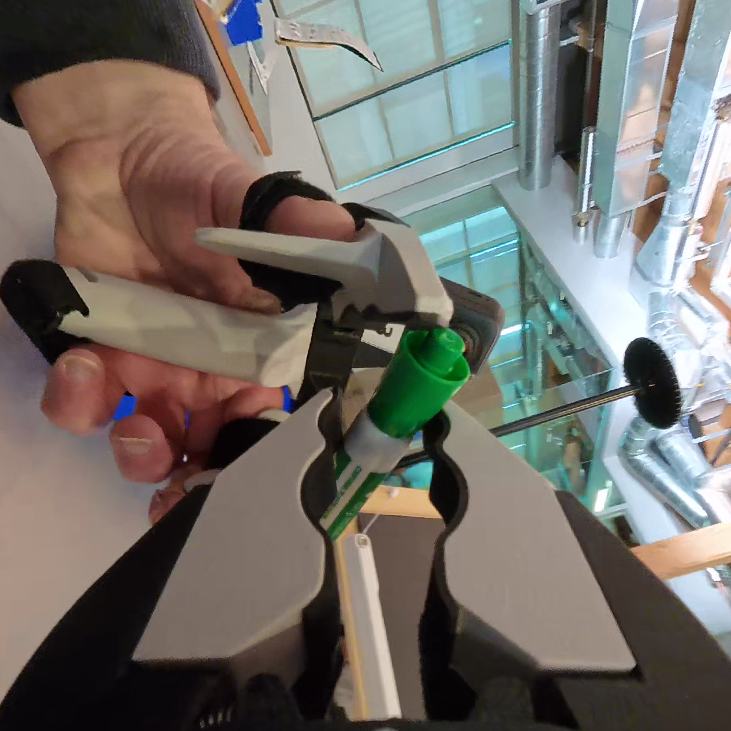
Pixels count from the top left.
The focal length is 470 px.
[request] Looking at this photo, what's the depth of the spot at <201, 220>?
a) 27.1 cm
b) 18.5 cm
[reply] b
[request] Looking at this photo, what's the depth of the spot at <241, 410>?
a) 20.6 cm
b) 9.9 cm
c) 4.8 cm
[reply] a
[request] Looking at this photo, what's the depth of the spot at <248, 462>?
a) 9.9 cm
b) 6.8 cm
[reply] a
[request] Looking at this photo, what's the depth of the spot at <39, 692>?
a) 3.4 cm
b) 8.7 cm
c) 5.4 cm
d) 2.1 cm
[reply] c
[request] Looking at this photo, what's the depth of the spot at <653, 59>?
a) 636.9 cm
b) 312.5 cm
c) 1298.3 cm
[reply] b
